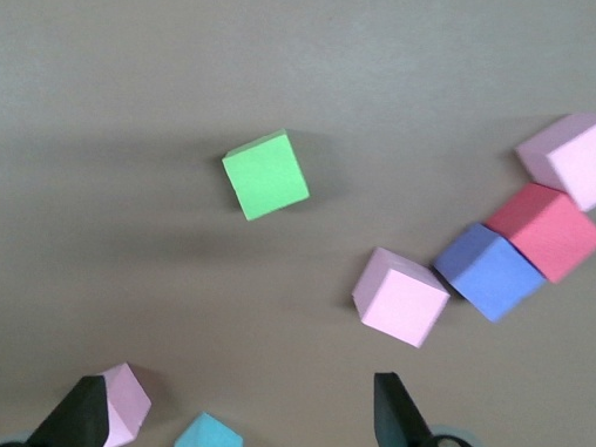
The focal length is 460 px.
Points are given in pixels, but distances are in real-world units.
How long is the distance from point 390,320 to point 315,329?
98mm

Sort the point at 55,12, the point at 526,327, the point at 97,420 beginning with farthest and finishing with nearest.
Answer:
the point at 526,327
the point at 55,12
the point at 97,420

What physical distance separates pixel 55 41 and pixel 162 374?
0.366 metres

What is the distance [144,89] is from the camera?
0.428 m

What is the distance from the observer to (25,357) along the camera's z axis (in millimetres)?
501

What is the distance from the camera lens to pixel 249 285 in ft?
1.574

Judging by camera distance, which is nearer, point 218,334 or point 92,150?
point 92,150

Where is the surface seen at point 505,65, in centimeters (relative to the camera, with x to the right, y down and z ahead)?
(19.1, -14.7, 42.5)

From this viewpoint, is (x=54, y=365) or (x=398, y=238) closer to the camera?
(x=398, y=238)

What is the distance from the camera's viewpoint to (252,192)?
0.401 m

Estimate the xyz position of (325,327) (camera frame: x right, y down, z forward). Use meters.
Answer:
(0.029, 0.112, 0.492)

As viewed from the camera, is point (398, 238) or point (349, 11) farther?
point (398, 238)

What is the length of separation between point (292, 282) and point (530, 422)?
1.026 ft

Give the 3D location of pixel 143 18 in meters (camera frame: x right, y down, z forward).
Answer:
(-0.144, -0.192, 0.411)

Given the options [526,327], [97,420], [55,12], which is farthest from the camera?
[526,327]

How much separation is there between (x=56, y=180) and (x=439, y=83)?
0.389 m

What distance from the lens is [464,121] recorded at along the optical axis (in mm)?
438

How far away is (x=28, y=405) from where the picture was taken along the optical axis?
51.7 cm

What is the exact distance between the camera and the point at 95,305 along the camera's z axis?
1.591 feet

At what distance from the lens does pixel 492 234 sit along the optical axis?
1.388ft

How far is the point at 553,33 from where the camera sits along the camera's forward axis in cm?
41.9

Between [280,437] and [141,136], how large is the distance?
37.1 cm

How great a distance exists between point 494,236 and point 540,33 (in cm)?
18.9
